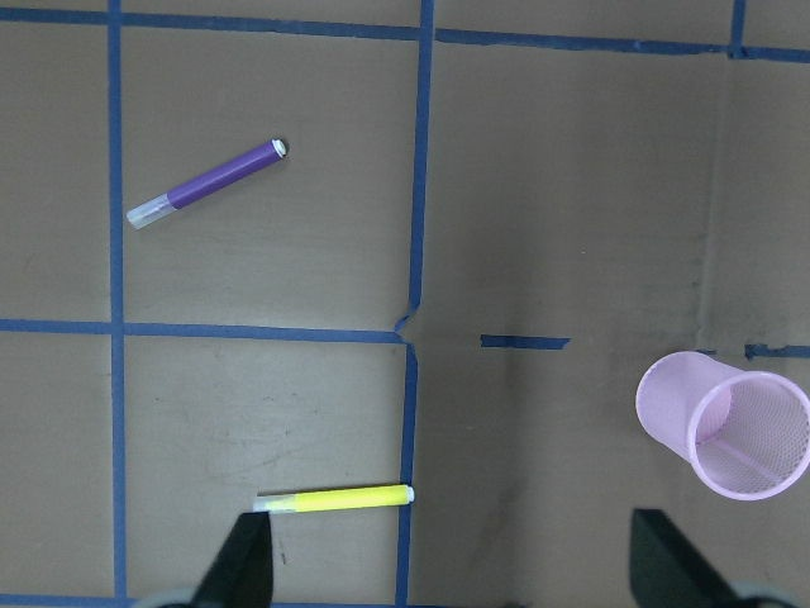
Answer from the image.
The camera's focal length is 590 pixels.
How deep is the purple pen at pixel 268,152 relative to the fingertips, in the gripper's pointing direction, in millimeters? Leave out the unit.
309

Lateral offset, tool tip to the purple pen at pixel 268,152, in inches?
5 to the left

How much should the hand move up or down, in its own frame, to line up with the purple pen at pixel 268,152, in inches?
6 up

